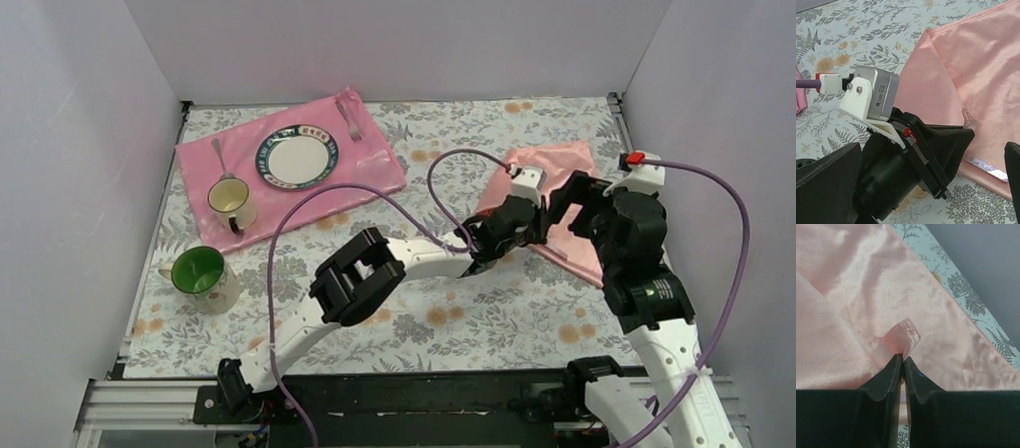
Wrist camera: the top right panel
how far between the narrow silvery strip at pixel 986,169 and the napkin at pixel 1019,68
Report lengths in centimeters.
around 17.6 cm
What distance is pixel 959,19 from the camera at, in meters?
around 0.484 m
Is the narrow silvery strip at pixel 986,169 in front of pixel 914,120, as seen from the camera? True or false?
false
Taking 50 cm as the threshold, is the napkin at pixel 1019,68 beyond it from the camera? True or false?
false
